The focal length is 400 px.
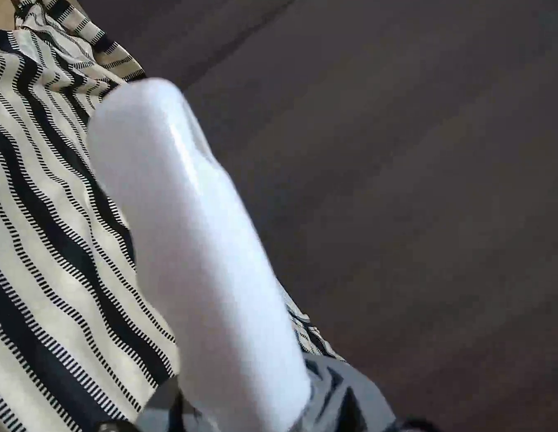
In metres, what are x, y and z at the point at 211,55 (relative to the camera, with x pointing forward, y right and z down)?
(1.045, -0.174, -0.422)

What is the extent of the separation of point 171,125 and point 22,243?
13.3 cm

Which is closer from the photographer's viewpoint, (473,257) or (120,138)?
(120,138)

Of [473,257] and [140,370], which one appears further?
[473,257]

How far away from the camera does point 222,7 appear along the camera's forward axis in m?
1.024

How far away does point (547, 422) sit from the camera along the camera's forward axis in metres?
1.056

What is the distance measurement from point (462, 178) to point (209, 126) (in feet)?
2.228

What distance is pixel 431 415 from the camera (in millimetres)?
1103

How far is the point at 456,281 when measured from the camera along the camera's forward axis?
106.1 centimetres

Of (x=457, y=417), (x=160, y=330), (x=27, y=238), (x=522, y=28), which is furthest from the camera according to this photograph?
(x=457, y=417)

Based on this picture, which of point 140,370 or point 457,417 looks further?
point 457,417

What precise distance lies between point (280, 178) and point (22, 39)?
2.734 ft

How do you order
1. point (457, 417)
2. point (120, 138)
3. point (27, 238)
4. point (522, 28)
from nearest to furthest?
point (120, 138), point (27, 238), point (522, 28), point (457, 417)

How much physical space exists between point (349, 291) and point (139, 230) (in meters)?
1.063

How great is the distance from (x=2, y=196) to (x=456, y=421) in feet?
4.186

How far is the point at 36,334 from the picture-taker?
0.488 ft

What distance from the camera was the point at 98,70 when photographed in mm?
353

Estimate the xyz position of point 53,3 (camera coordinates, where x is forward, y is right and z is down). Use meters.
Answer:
(0.369, -0.220, -0.211)

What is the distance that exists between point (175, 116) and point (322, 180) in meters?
1.001

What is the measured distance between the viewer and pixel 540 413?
1.056 m

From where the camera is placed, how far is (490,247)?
1039 mm

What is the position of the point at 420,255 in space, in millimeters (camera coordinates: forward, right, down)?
(1068, 381, 102)

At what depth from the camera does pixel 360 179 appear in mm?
1062
